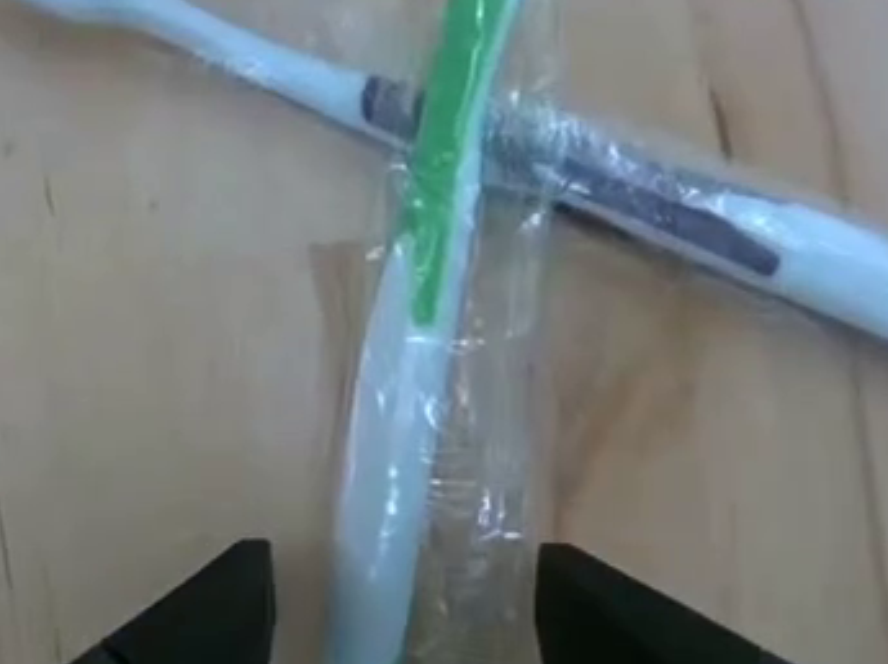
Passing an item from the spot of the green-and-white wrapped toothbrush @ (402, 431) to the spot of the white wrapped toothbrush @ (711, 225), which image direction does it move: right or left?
right

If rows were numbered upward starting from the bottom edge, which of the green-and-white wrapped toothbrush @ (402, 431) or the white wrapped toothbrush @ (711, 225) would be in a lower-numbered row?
the green-and-white wrapped toothbrush

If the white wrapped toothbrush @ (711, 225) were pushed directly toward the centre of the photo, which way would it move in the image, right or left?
left

